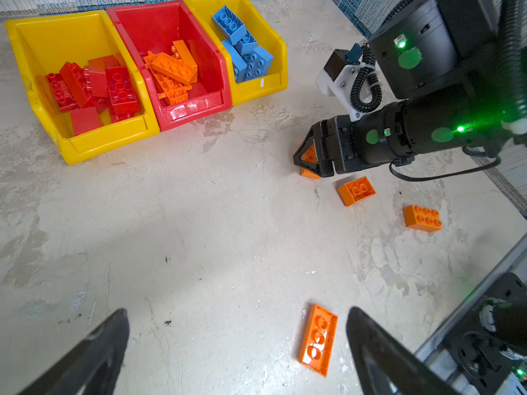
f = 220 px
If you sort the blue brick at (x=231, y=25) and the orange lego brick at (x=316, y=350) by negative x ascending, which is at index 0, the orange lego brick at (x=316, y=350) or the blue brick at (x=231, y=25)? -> the orange lego brick
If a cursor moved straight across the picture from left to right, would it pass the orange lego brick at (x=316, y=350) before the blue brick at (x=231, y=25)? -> no
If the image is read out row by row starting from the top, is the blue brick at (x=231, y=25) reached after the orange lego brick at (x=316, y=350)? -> no
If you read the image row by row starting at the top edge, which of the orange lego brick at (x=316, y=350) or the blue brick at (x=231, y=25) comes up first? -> the blue brick
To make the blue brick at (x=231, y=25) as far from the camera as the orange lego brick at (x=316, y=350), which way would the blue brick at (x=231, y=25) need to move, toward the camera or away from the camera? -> toward the camera
